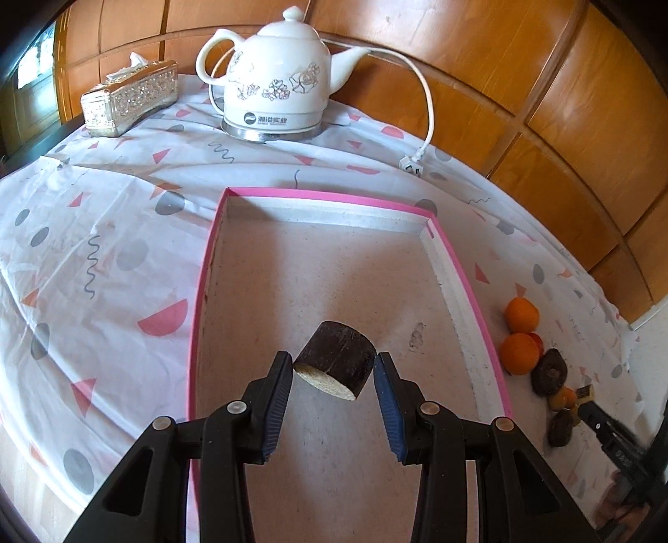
Which is at less depth: the kettle at 276,84 or the pink-rimmed cardboard tray at 201,293? Tell me briefly. Answer: It looks like the pink-rimmed cardboard tray is nearer.
is the spot at 429,136 behind the spot at 188,403 depth-wise
Yes or no? Answer: yes
The spot at 350,206: how much farther than the spot at 290,332? Tell me briefly. Answer: Something like 52 millimeters.
The spot at 400,370 — depth? Tell me briefly. Answer: Depth: 161 millimeters.
What's the distance from my viewpoint to the spot at 535,265? Tell me briefly. Answer: About 299 millimeters from the camera.
From the viewpoint of this shot, is the spot at 356,407 under 200 millimeters away? Yes or no? Answer: yes
Now find how far the kettle at 276,84 is from the pink-rimmed cardboard tray at 201,293. Tell me briefly. Answer: Roughly 260 millimeters in a straight line.
